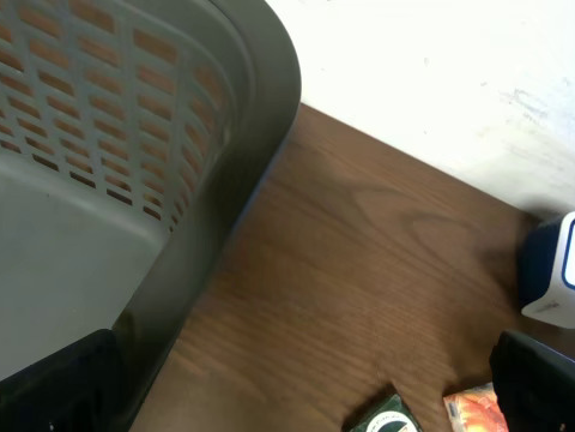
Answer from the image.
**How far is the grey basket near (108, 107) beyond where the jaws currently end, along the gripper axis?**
0.191m

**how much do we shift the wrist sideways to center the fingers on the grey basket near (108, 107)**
0.127m left

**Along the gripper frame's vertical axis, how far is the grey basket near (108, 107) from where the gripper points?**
0.024m up

